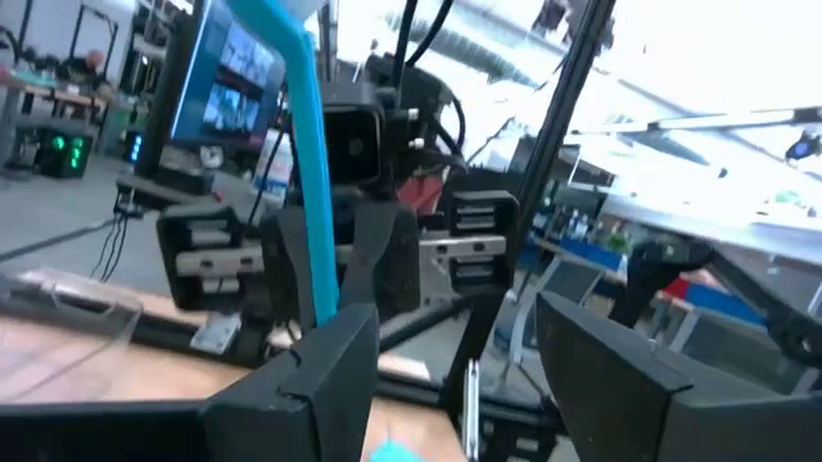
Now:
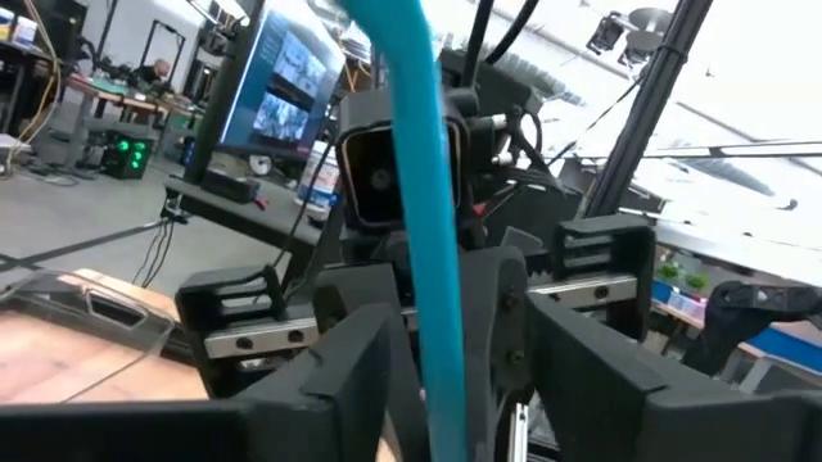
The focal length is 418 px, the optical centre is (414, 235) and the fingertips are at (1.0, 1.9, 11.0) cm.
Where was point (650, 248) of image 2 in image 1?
[515, 212]
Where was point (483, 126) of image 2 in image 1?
[400, 116]
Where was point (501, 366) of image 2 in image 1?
[398, 293]
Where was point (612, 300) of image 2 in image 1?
[487, 254]
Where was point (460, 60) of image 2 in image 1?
[389, 64]
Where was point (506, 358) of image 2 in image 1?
[401, 287]
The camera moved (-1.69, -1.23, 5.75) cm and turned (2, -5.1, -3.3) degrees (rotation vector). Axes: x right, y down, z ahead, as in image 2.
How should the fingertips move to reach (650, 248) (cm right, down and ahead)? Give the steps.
In image 1: (515, 212)
Lens distortion: small
Corrected for the turn = (515, 212) rotated by (-2, 5.1, 3.3) degrees = (556, 233)
Parallax in x = 556 − 650 = -94 px
Pixels from centre = 556 − 414 = 142 px
Depth = (focal length × move right − pixels from centre × move ahead) ÷ parallax = (418 × (-1.69) − 142 × 5.75) ÷ (-94) = (-706.42 − 816.5) ÷ (-94) = -1522.92 ÷ (-94) = 16.2 cm
Right of the camera ≈ 9.3 cm
Down from the camera ≈ 0.5 cm
From the fingertips = (right, down, depth) − fingertips = (9.3, 0.5, 16.2) − (1.0, 1.9, 11.0) = (8.3, -1.4, 5.2) cm
Between the fingers? no
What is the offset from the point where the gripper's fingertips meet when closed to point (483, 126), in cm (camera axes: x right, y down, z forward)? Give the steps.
In image 1: (400, 116)
Lens distortion: small
Corrected for the turn = (400, 116) rotated by (-2, 5.1, 3.3) degrees = (444, 132)
Parallax in x = 444 − 483 = -39 px
Pixels from centre = 444 − 414 = 30 px
Depth = (focal length × move right − pixels from centre × move ahead) ÷ parallax = (418 × (-1.69) − 30 × 5.75) ÷ (-39) = (-706.42 − 172.5) ÷ (-39) = -878.92 ÷ (-39) = 22.5 cm
Right of the camera = (x − centre x) × depth ÷ focal length = (483 − 414) × 22.5 ÷ 418 = 3.7 cm
Down from the camera = (y − centre y) × depth ÷ focal length = (126 − 235) × 22.5 ÷ 418 = -5.9 cm
From the fingertips = (right, down, depth) − fingertips = (3.7, -5.9, 22.5) − (1.0, 1.9, 11.0) = (2.7, -7.8, 11.5) cm
Between the fingers? no
